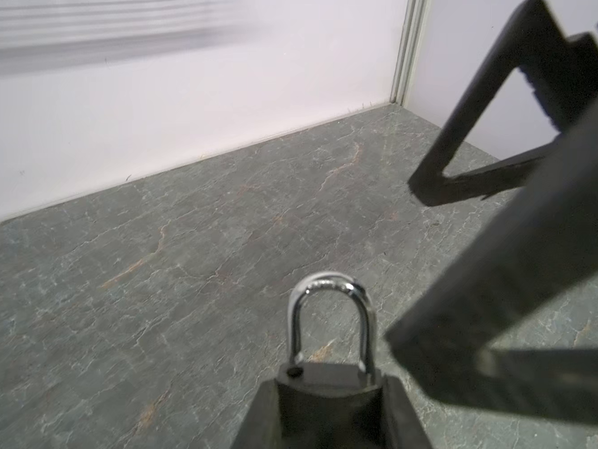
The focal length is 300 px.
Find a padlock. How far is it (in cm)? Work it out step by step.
Location: (329, 394)
Edge pixels: (279, 372), (380, 372)
Apparent size = 380 − 279 = 101 px
True size ≈ 3.1 cm
Depth = focal length × true size / apparent size = 300 × 3.1 / 101 = 9.2 cm
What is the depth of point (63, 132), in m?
0.450
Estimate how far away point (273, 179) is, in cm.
53.3
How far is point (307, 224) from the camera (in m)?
0.458
